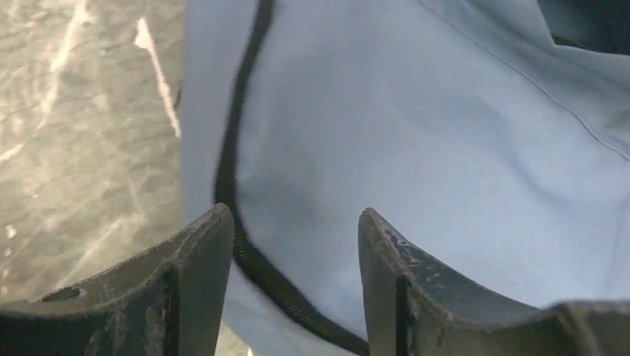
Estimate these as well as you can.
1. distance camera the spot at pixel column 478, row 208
Approximately 21.9 cm.
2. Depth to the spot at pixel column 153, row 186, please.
26.4 cm, roughly.
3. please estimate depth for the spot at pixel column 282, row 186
Around 17.9 cm.
